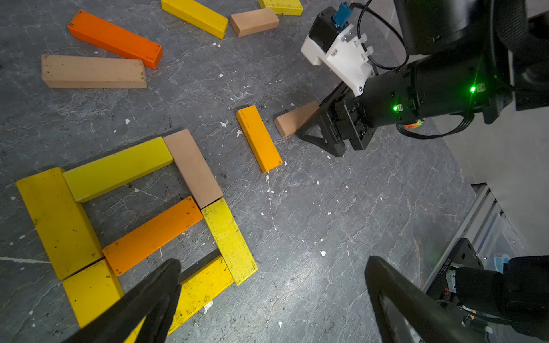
**Question:** Is the orange-yellow block at (259, 138) more than 2 cm in width? Answer yes or no.
**Answer:** yes

**Question:** Length of the orange-yellow block at (259, 138)? Use a full sentence.
**Answer:** Lengthwise, the orange-yellow block at (259, 138) comes in at around 9.0 cm.

**Question:** If you measured the tan bar with a tape, what would you get along its longest side? Use a full sentence.
**Answer:** The object referred to as the tan bar is roughly 8.8 cm long.

**Question:** Between the tan bar and the orange-yellow block at (259, 138), which is further from where the shot was taken? Use a full sentence.
**Answer:** Measured from the camera, the farther of the orange-yellow block at (259, 138) and the tan bar is the orange-yellow block.

**Question:** What's the distance from my viewpoint to the tan block at (293, 118)? Use a full sentence.
**Answer:** The tan block at (293, 118) lies at roughly 30.4 cm from the camera.

